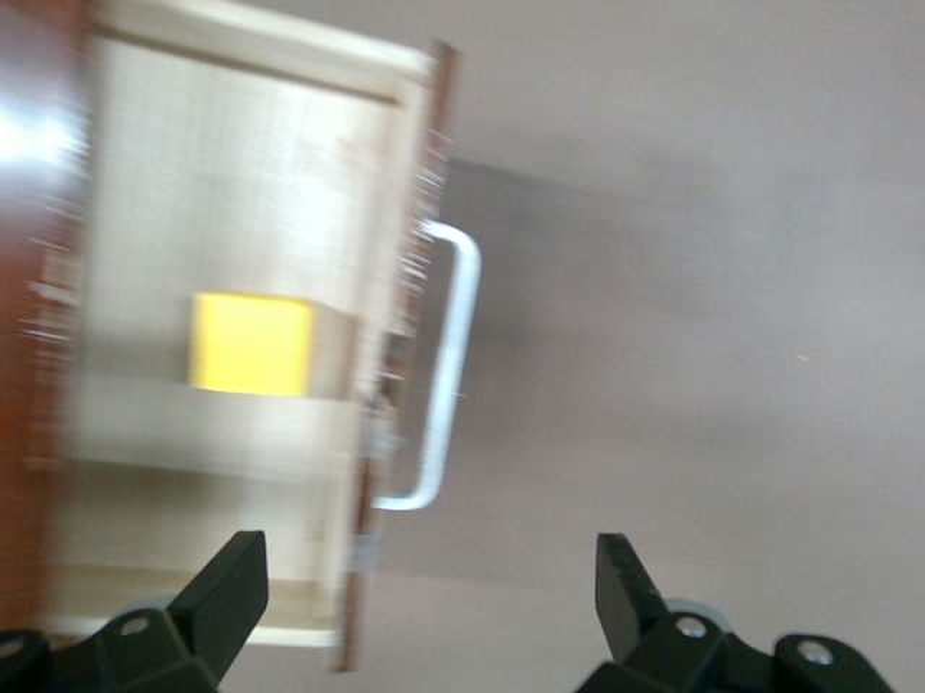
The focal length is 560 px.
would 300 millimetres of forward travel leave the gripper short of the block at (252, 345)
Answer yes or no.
no
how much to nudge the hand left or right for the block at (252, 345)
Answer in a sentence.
For the fingers to line up with the block at (252, 345), the hand should shift 3.9 inches to the left.
